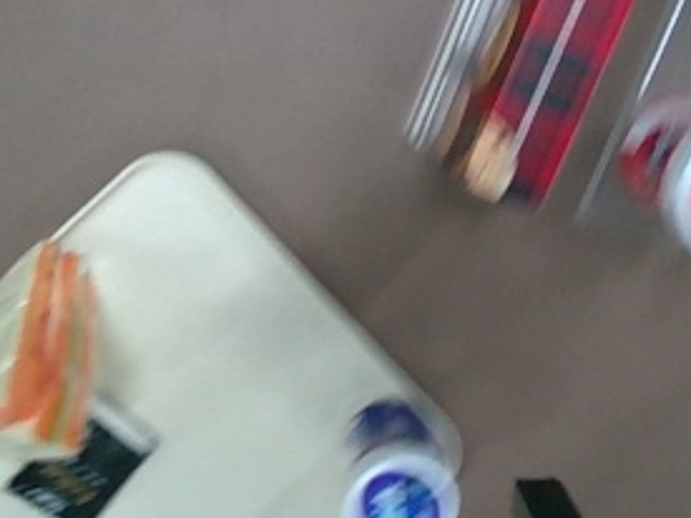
tray (x, y):
(227, 308)
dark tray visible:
NO
